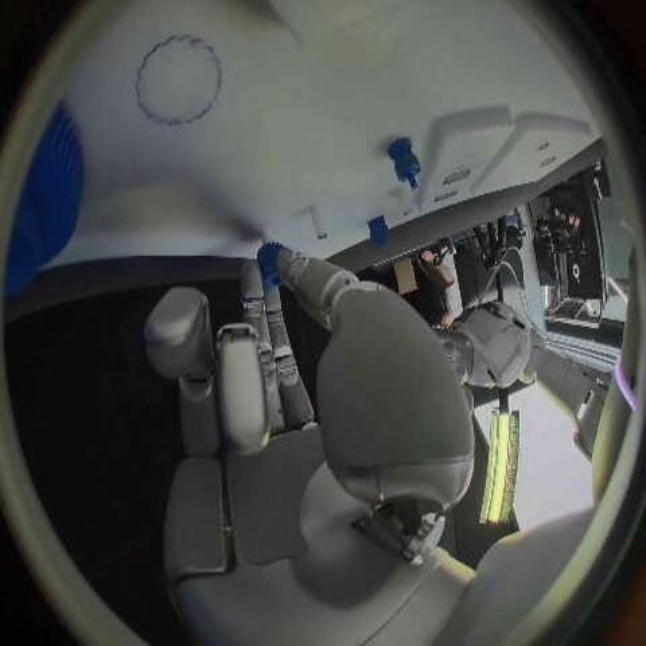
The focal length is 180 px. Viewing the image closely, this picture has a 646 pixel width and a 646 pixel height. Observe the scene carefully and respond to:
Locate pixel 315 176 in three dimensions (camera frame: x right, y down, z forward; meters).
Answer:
(-0.001, -0.067, 0.092)

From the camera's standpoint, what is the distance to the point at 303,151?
0.233 feet

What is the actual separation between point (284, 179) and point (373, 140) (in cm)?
5.0

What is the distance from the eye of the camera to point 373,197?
0.437 feet

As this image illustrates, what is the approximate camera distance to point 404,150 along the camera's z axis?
0.240ft

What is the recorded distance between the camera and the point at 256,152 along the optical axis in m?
0.062

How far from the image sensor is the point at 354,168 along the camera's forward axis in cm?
9.2

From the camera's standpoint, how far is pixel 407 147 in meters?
0.072

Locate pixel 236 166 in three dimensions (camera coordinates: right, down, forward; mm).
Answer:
(-35, -55, 64)

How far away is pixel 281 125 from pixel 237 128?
0.67 inches

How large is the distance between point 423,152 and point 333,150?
0.060 meters

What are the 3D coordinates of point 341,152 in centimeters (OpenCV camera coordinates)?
(1.2, -7.0, 7.7)

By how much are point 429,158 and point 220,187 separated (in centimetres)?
12.6

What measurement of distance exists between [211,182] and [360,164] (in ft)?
0.262

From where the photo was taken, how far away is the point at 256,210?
0.103m

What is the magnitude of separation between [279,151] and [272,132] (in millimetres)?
11

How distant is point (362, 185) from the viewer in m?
0.112

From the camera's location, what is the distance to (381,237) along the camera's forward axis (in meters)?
0.181
